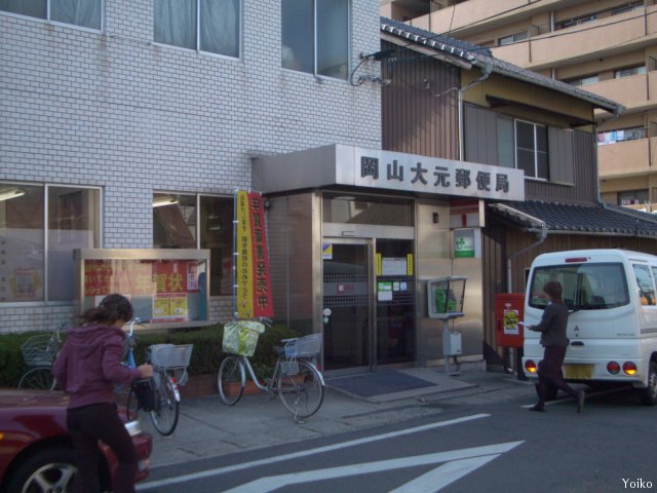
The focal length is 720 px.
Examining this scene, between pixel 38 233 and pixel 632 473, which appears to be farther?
pixel 38 233

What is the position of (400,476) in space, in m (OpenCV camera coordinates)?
(0.65, 2.06, 6.48)

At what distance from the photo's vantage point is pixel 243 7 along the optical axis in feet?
39.1

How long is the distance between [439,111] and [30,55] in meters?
8.09

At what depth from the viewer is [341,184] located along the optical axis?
420 inches

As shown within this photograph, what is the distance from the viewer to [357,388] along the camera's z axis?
11.0m

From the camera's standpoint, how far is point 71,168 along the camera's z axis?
1009 cm

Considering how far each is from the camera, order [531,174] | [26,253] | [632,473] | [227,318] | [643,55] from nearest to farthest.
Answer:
1. [632,473]
2. [26,253]
3. [227,318]
4. [531,174]
5. [643,55]

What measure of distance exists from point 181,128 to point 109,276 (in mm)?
2587

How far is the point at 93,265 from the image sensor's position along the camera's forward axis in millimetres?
10000

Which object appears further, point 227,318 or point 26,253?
point 227,318

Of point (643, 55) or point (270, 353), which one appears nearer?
point (270, 353)

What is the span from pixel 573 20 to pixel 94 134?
94.0 ft

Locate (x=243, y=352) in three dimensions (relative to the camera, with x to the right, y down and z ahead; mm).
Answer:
(-1132, 1420, 9664)

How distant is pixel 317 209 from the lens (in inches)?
448

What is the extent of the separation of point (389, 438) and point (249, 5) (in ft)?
24.6

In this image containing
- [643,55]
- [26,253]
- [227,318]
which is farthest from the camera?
[643,55]

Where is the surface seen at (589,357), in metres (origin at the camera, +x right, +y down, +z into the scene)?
(3.51, 1.50, 9.72)

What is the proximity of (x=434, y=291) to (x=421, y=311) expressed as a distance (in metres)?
0.44

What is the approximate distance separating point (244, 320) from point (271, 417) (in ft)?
5.76

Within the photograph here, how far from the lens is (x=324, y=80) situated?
1294 centimetres

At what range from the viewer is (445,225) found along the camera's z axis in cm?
1358

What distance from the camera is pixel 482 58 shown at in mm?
15094
